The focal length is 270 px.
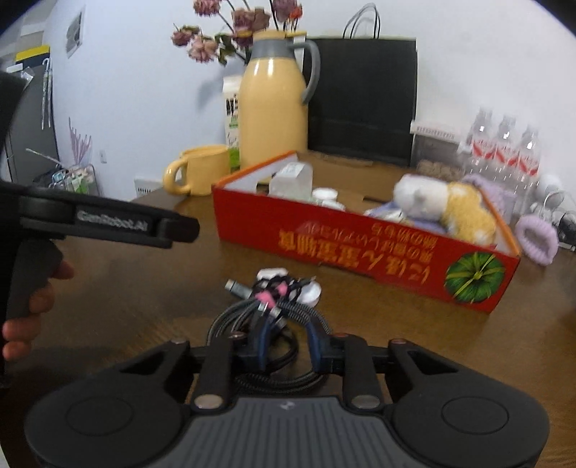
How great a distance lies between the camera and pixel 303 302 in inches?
8.66

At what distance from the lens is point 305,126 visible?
0.48 metres

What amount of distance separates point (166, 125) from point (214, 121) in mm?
273

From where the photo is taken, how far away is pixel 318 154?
0.44m

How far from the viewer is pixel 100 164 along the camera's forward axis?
4.336 ft

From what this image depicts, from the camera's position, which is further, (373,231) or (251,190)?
(251,190)

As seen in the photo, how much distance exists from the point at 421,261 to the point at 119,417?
24.1 cm

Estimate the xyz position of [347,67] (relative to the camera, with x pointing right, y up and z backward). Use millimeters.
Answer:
(125, 407, -452)

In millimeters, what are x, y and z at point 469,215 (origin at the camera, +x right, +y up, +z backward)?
(202, 50, -246)

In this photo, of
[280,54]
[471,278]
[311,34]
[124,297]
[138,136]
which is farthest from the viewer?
[138,136]

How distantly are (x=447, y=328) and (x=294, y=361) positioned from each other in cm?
14.1

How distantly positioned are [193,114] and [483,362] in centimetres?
102.7

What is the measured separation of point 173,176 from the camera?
1.357 ft

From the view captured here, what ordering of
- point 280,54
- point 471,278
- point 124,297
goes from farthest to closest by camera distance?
1. point 280,54
2. point 124,297
3. point 471,278

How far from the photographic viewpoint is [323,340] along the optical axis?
10.2 cm

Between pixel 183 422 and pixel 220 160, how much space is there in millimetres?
466

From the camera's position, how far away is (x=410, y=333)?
0.20 meters

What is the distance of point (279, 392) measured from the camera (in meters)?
0.15

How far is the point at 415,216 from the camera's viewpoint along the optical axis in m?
0.29

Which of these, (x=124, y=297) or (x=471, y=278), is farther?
(x=124, y=297)

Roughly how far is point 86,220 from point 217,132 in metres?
0.84

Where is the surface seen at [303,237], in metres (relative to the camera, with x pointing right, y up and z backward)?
(0.015, 0.022, -0.267)

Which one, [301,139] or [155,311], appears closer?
[155,311]
